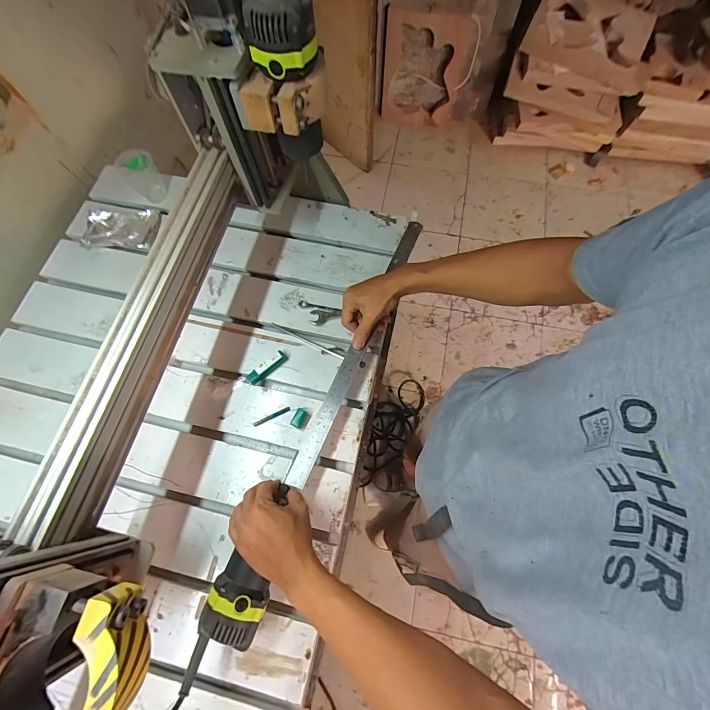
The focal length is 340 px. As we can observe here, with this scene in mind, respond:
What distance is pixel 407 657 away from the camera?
1.004 feet

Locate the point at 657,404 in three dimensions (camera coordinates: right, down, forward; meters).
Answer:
(0.165, 0.027, 0.186)

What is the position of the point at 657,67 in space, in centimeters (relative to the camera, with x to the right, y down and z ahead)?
(122.7, -116.8, 138.3)

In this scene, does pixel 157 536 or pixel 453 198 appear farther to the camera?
pixel 453 198

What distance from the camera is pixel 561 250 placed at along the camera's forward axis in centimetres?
39.8

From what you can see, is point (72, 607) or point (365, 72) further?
point (365, 72)

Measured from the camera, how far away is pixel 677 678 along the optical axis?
153 mm

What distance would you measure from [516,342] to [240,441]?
1.243 metres

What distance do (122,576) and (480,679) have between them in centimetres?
39.9

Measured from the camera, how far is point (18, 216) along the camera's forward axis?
2.675 ft

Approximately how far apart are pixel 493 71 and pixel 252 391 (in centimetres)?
196.8

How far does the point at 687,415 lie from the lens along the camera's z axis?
171 mm

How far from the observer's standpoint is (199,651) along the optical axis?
424 millimetres

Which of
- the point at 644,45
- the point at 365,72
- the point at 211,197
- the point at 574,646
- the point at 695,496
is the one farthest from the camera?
the point at 644,45

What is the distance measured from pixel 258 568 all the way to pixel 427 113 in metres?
2.100

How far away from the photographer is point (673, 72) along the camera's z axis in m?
1.380

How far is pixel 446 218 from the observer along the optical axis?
1643 mm

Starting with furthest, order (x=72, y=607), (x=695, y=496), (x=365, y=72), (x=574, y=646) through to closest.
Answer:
(x=365, y=72) → (x=72, y=607) → (x=574, y=646) → (x=695, y=496)

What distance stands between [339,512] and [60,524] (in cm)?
33.7

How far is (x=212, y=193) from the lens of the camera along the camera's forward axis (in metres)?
0.498

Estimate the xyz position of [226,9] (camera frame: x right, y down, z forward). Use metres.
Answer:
(-0.134, -0.362, 0.356)

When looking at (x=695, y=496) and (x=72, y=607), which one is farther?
(x=72, y=607)

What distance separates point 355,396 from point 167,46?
52.1cm
